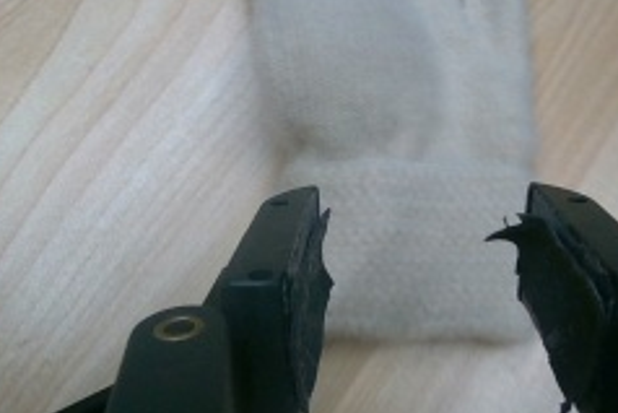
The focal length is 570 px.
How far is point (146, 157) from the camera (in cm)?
16.8
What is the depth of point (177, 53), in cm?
17.8
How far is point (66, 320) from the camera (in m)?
0.153
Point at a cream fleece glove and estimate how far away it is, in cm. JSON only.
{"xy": [401, 157], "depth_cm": 16.3}
